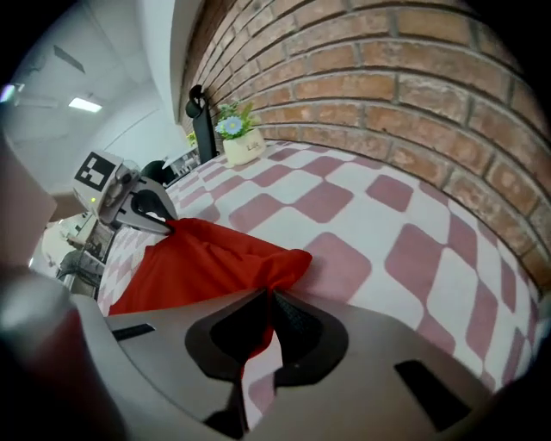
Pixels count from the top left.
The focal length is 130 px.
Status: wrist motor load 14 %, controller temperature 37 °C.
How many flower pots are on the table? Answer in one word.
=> One
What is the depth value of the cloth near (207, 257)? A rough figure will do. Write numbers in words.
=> One hundred fifty millimetres
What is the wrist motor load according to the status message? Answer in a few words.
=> It is 14 %.
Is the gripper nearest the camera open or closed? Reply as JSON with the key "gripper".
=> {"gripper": "closed"}
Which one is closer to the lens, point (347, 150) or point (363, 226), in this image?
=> Point (363, 226)
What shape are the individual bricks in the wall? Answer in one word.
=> Rectangular
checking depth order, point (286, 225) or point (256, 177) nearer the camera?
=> Point (286, 225)
